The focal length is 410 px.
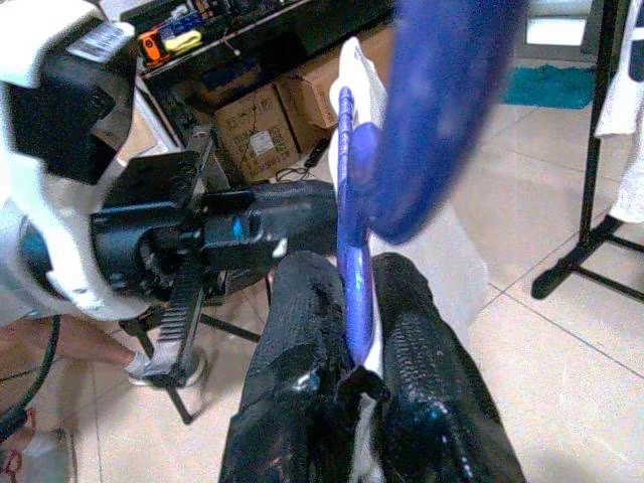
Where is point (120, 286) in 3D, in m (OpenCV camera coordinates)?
(-0.076, 0.020, 0.153)

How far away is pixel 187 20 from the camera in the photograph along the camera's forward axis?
1.271 meters

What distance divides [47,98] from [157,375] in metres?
0.087

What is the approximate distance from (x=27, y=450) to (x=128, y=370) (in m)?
0.308

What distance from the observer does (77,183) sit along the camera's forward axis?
0.136m

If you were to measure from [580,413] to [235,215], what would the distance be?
89.9 cm

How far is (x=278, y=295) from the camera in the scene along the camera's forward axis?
77 millimetres

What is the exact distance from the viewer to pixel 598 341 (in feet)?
2.799

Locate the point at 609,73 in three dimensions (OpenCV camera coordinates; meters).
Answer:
(0.553, -0.308, 0.773)

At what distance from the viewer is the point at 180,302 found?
143 mm

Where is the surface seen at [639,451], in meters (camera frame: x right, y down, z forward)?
(0.566, 0.386, 0.717)

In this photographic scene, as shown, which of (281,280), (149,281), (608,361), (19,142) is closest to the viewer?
(281,280)

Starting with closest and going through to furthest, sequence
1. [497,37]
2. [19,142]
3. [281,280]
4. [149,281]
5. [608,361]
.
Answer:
1. [497,37]
2. [281,280]
3. [19,142]
4. [149,281]
5. [608,361]

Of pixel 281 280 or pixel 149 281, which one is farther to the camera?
pixel 149 281

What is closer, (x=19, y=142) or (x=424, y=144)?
(x=424, y=144)

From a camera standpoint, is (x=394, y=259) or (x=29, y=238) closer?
(x=394, y=259)

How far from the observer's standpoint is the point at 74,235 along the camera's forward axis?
14.1 cm

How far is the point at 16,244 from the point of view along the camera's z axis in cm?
15.1

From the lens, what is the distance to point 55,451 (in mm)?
1109

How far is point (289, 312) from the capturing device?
70 mm

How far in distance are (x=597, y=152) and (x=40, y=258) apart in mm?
997

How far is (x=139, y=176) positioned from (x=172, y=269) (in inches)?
1.52

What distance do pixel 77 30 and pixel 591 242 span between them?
1122mm
